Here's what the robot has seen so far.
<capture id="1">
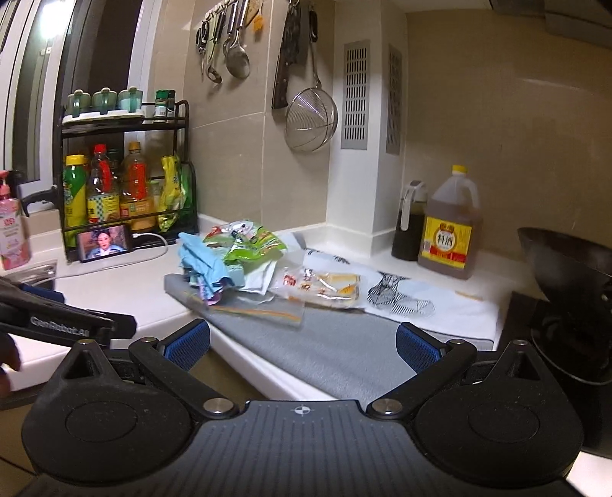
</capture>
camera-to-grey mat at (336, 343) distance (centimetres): 34.9
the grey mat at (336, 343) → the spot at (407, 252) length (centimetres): 43.0
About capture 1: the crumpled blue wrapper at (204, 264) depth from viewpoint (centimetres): 39.7
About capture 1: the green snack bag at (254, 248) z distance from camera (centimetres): 47.3
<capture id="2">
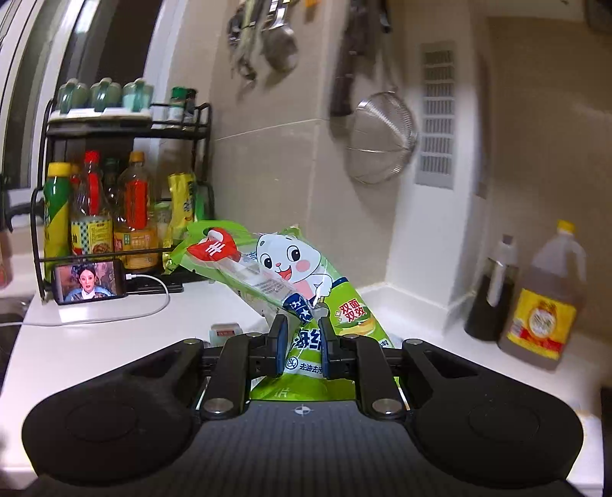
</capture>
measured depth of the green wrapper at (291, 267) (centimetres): 17.2
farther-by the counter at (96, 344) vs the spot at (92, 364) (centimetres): 4.5
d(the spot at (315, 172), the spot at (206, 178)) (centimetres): 34.7
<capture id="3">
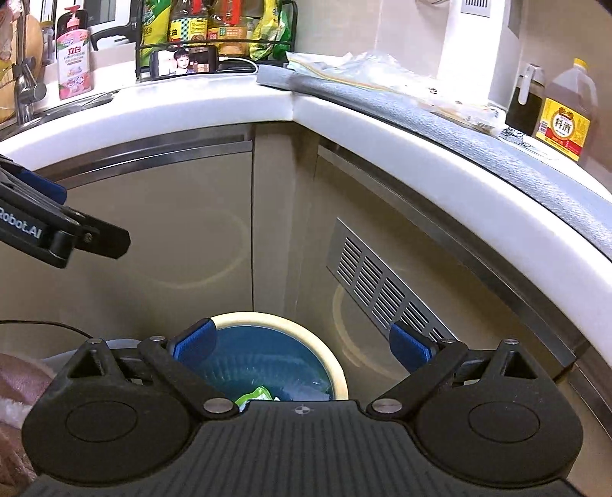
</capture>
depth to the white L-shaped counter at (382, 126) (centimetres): 22.4
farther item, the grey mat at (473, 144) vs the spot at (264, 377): spot at (264, 377)
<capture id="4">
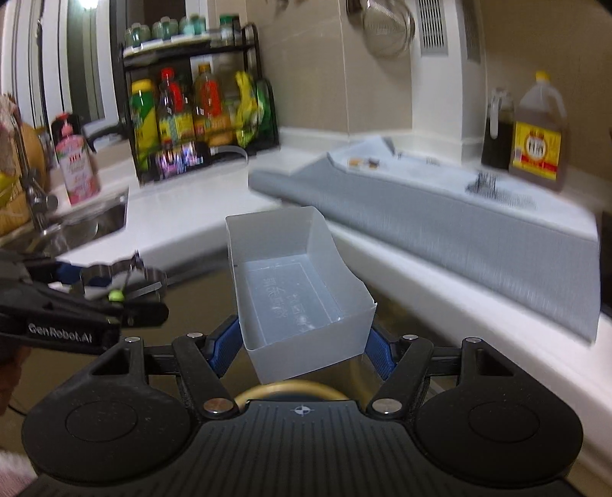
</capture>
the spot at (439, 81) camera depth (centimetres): 53.6
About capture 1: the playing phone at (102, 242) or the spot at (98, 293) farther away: playing phone at (102, 242)
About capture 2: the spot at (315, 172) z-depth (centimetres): 40.0
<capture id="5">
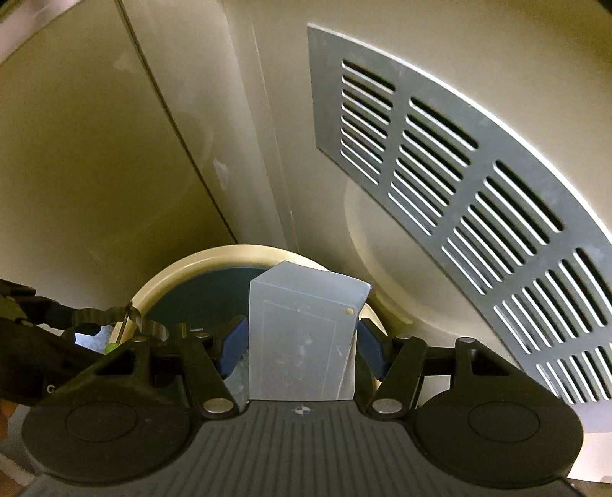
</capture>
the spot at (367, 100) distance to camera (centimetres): 13.7
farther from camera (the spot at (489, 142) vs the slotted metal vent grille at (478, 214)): slotted metal vent grille at (478, 214)
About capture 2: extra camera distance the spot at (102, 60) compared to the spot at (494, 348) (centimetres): 9.5
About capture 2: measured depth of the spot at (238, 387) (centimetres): 6.3
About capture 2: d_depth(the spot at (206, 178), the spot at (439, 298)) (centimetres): 14.6
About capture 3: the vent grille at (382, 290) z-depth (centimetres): 31.0
